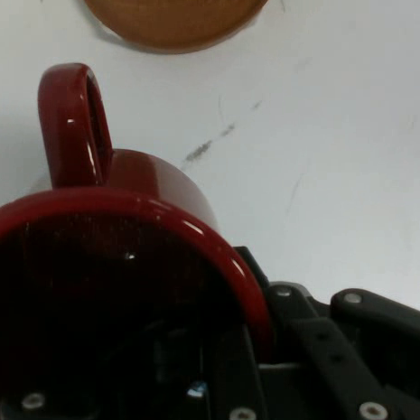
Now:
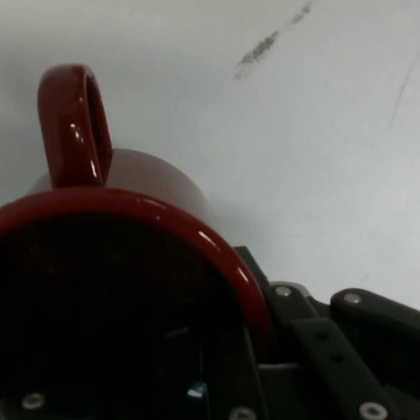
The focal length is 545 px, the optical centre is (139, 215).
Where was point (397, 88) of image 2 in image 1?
[294, 185]
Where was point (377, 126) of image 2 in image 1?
[280, 211]
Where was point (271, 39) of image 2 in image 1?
[207, 145]
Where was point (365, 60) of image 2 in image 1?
[271, 164]
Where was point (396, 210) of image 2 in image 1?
[294, 272]
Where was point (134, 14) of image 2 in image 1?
[112, 121]
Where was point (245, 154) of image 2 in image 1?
hidden
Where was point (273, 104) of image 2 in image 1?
[207, 190]
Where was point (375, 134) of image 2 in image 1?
[278, 216]
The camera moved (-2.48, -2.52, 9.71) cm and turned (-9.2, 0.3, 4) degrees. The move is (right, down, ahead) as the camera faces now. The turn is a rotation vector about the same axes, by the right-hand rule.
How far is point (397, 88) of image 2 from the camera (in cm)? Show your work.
In image 1: (294, 185)
Lens distortion: small
Without the rotation = (294, 185) rotated by (9.2, -0.3, -4) degrees = (289, 85)
Shift in x = 289 - 397 = -108 px
Pixels from centre = 289 - 139 = 150 px
Depth = (focal length * move right - pixels from centre * move ahead) / shift = (545 * (-2.48) - 150 * 9.71) / (-108) = (-1351.6 - 1456.5) / (-108) = -2808.1 / (-108) = 26.0 cm
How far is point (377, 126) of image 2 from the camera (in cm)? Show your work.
In image 1: (280, 211)
Lens distortion: small
Without the rotation = (280, 211) rotated by (9.2, -0.3, -4) degrees = (275, 113)
Shift in x = 275 - 377 = -102 px
Pixels from centre = 275 - 139 = 136 px
Depth = (focal length * move right - pixels from centre * move ahead) / shift = (545 * (-2.48) - 136 * 9.71) / (-102) = (-1351.6 - 1320.56) / (-102) = -2672.16 / (-102) = 26.2 cm
